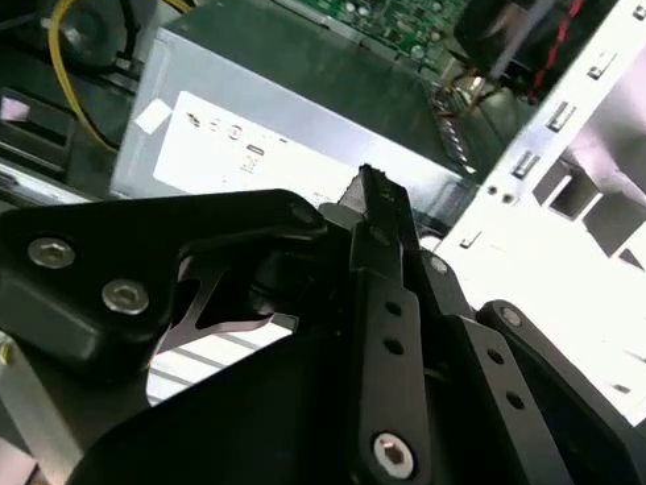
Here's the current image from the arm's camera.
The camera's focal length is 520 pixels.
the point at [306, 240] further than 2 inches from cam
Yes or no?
yes

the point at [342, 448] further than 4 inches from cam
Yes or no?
no

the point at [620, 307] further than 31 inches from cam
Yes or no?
no

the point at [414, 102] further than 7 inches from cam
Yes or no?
yes

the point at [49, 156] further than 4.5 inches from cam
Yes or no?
yes

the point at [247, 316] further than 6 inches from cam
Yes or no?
no

